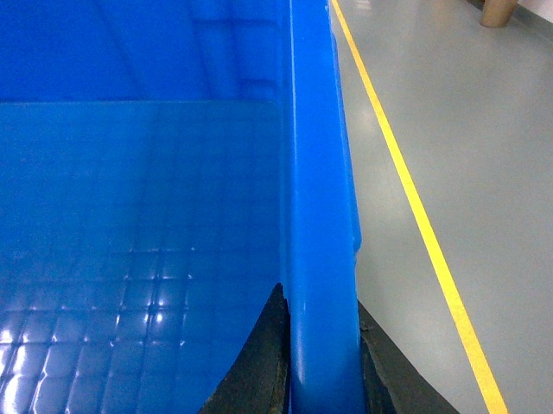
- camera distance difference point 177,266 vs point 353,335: 6.8 in
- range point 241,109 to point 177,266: 5.8 in
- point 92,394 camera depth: 8.4 in
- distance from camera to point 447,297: 47.4 in
